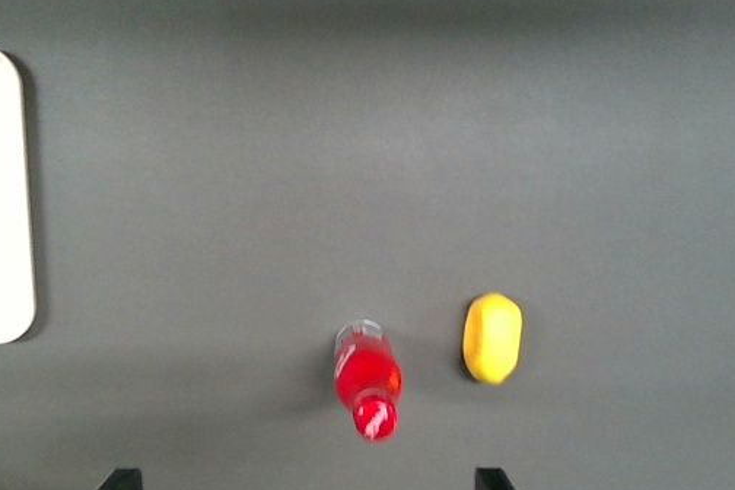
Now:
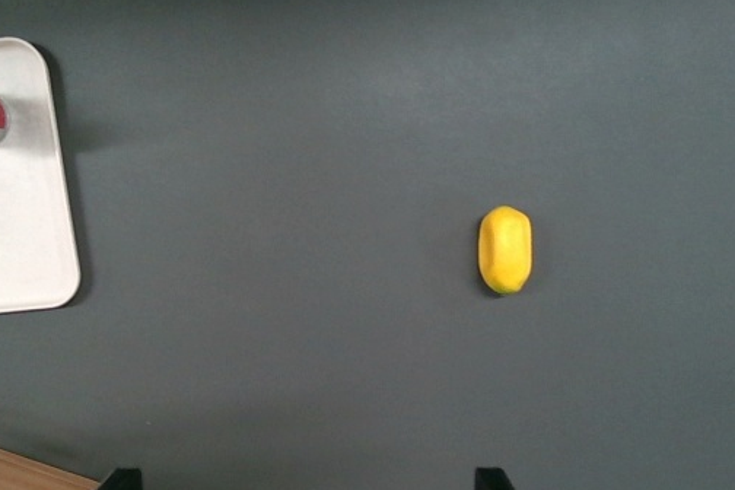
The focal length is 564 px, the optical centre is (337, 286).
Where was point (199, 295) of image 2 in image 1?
[163, 345]
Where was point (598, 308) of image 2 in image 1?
[576, 402]
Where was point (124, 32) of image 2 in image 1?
[112, 55]
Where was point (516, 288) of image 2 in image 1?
[501, 379]
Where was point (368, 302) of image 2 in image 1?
hidden
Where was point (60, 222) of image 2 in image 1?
[18, 251]
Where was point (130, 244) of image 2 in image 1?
[94, 283]
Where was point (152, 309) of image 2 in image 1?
[111, 355]
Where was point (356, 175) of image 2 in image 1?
[346, 240]
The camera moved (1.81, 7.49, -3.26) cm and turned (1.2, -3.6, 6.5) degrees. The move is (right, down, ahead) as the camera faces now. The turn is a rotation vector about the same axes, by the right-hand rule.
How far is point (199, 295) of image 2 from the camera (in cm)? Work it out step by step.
Same point in image 1: (163, 345)
Lens distortion: small
Without the rotation = (163, 345) rotated by (-1.2, 3.6, -6.5) degrees = (209, 373)
Parallax in y = 373 - 295 = 78 px
Pixels from centre = 373 - 286 = 87 px
Depth = (focal length * move down - pixels from centre * move ahead) / parallax = (564 * 7.49 - 87 * (-3.26)) / 78 = (4224.36 - (-283.62)) / 78 = 4507.98 / 78 = 57.8 cm
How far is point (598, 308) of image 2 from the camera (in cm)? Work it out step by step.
Same point in image 1: (576, 402)
Lens distortion: small
Without the rotation = (576, 402) rotated by (-1.2, 3.6, -6.5) degrees = (633, 387)
Parallax in y = 387 - 308 = 79 px
Pixels from centre = 387 - 286 = 101 px
Depth = (focal length * move down - pixels from centre * move ahead) / parallax = (564 * 7.49 - 101 * (-3.26)) / 79 = (4224.36 - (-329.26)) / 79 = 4553.62 / 79 = 57.6 cm
